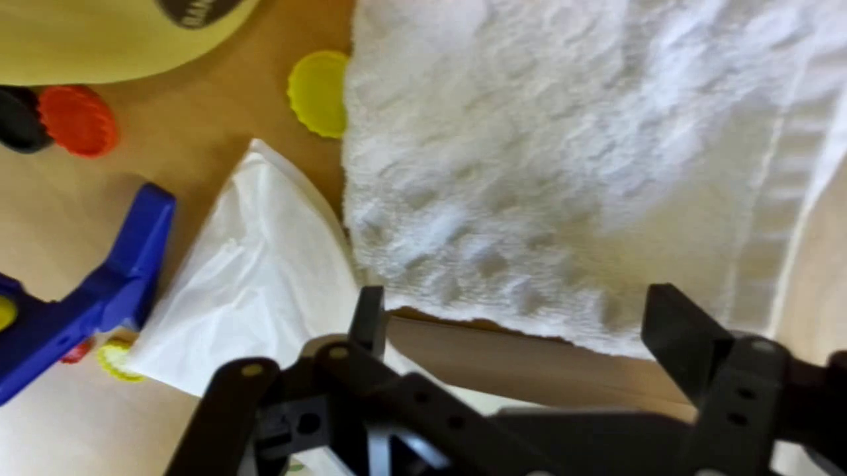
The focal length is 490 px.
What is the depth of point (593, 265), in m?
0.180
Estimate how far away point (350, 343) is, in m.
0.118
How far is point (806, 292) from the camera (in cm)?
19.6
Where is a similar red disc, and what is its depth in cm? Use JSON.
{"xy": [79, 121], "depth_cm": 21.1}
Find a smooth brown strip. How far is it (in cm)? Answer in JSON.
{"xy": [516, 359], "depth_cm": 22.6}
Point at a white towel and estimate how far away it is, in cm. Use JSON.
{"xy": [516, 158], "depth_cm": 17.1}
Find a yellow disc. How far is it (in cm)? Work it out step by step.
Pixel: (319, 92)
Edges: (315, 133), (318, 51)
Size in the image = sqrt((318 - 315)^2 + (133 - 51)^2) = 82 px
Real size: about 3.1 cm
Depth = focal length * real size / size in the image = 490 * 3.1 / 82 = 18.5 cm
